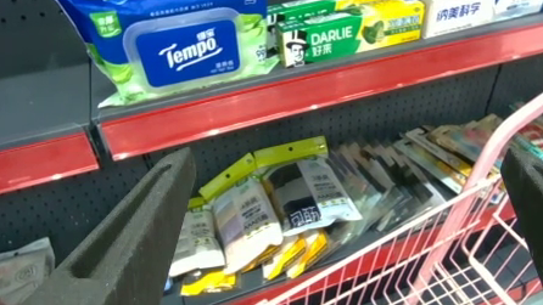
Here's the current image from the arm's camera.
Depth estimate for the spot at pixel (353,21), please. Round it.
Maybe 48 cm.
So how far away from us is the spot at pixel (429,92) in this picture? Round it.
I'd estimate 94 cm.
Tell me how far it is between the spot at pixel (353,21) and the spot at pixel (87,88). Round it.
Best guess: 32 cm.
